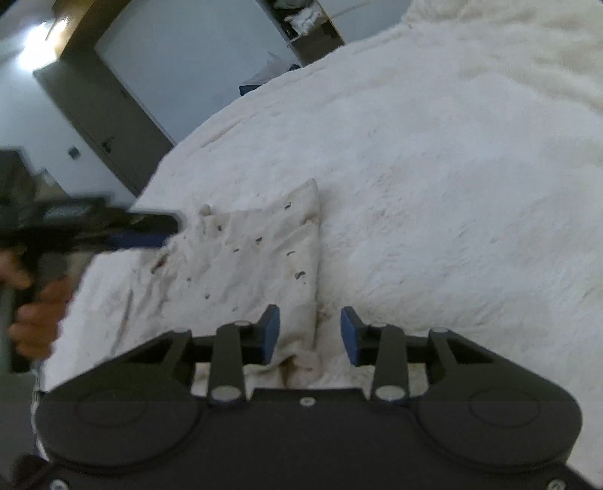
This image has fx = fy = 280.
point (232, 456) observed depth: 4.1 centimeters.
